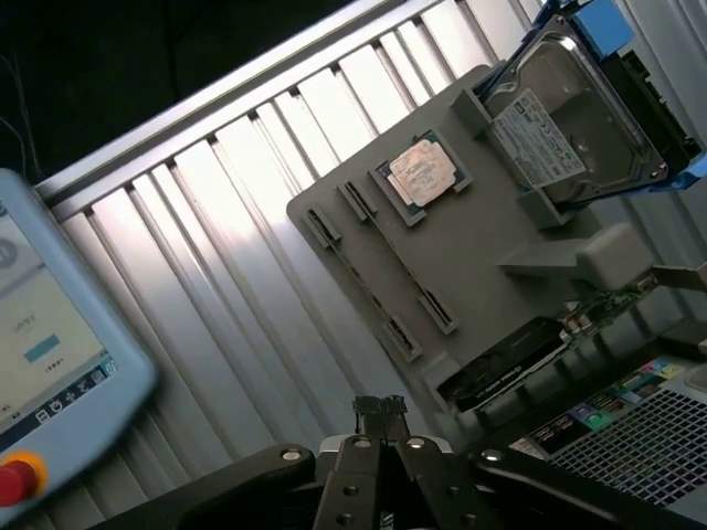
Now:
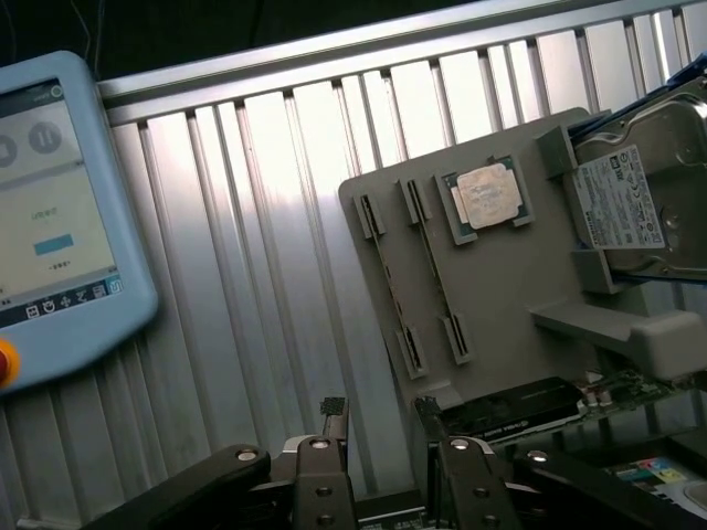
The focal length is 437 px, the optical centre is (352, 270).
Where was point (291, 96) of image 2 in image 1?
[215, 140]
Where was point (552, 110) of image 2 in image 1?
[457, 75]
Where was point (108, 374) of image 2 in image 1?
[132, 448]
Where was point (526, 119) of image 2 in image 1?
[436, 91]
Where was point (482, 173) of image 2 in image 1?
[411, 154]
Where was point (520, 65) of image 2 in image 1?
[414, 44]
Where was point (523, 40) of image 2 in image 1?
[408, 20]
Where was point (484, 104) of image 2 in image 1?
[393, 90]
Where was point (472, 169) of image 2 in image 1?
[400, 153]
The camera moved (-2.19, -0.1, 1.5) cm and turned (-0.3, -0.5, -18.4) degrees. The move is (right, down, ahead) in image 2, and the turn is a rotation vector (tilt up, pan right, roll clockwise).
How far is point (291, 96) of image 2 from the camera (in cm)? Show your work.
Match in image 1: (215, 140)
Lens distortion: small
Corrected for the turn = (215, 140) rotated by (0.3, 0.5, 18.4) degrees = (267, 102)
Shift in x = 267 - 291 = -24 px
Pixels from centre = 267 - 352 = -85 px
Depth = (focal length · move right - pixels from centre · move ahead) / shift = (437 · (-2.19) - (-85) · 1.5) / (-24) = (-957.03 - (-127.5)) / (-24) = -829.53 / (-24) = 34.6 cm
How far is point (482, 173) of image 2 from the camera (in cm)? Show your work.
Match in image 1: (411, 154)
Lens distortion: small
Corrected for the turn = (411, 154) rotated by (0.3, 0.5, 18.4) degrees = (449, 177)
Shift in x = 449 - 482 = -33 px
Pixels from centre = 449 - 352 = 97 px
Depth = (focal length · move right - pixels from centre · move ahead) / shift = (437 · (-2.19) - 97 · 1.5) / (-33) = (-957.03 - 145.5) / (-33) = -1102.53 / (-33) = 33.4 cm
